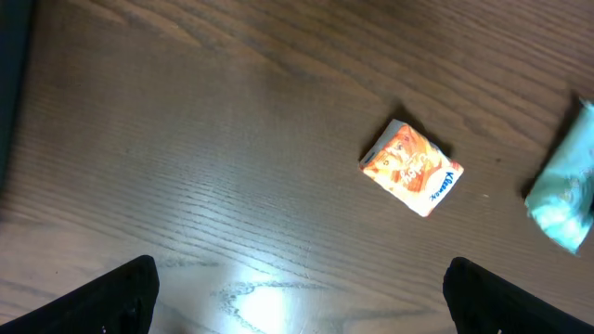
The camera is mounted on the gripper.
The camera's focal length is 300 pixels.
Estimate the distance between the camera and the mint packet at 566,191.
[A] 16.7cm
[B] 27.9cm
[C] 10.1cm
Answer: B
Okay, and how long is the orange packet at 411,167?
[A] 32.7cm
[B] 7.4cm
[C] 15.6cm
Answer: B
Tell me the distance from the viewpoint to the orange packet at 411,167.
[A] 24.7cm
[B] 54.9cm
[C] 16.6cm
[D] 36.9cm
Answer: A
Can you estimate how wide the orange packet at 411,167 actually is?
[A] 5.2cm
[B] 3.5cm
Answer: A
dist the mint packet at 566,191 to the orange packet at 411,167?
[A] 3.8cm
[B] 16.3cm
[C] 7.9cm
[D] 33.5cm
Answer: B
